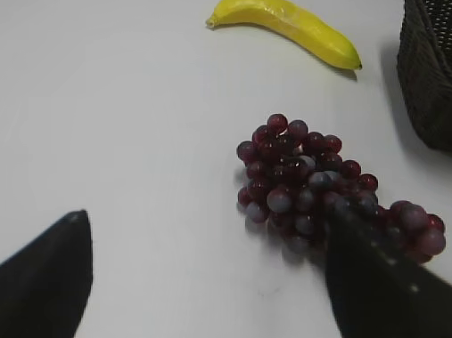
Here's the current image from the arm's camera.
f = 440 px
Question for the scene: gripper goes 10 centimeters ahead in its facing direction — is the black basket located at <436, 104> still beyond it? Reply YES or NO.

YES.

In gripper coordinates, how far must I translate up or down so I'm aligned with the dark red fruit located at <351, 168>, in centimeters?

Down: 9.7 centimeters.

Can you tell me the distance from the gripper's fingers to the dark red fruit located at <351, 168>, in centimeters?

28.5 centimeters.

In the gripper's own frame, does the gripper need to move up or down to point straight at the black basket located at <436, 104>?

Down.

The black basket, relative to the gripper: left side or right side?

Right.

